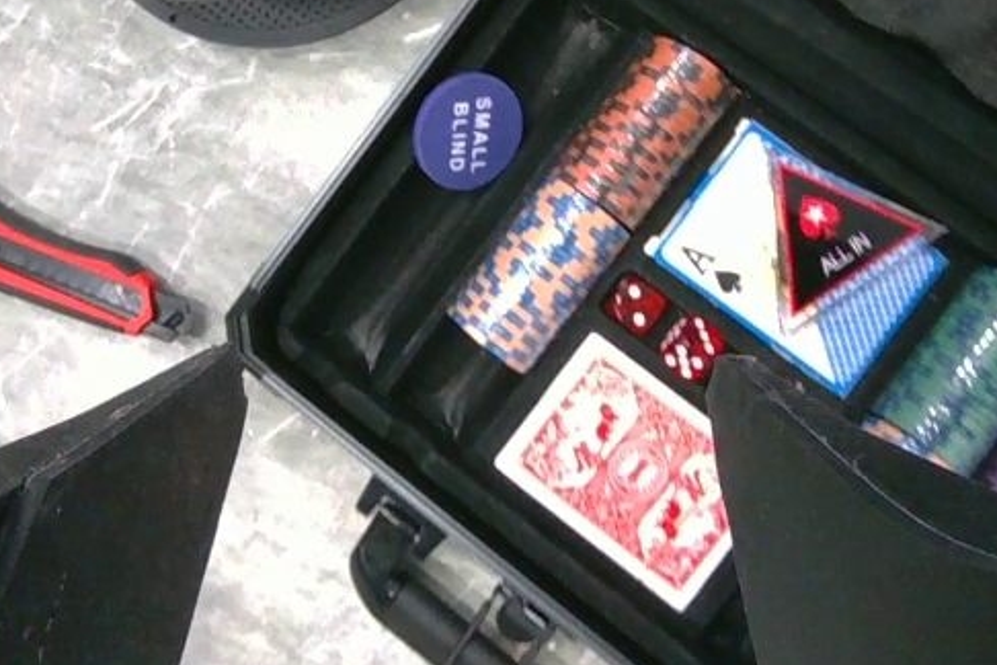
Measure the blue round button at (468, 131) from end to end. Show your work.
Actual size ≈ 4.7 cm
Opposite edges: (468, 72), (468, 189)
Size in pixels = 189 - 72 = 117 px
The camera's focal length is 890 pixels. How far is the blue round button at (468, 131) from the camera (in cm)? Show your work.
Depth = focal length × actual size / size in pixels = 890 × 4.7 / 117 = 35.8 cm
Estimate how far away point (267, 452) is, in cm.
38.7
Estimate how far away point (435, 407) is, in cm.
36.1
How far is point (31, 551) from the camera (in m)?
0.085
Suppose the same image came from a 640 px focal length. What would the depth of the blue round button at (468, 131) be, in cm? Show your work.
Depth = focal length × actual size / size in pixels = 640 × 4.7 / 117 = 25.7 cm
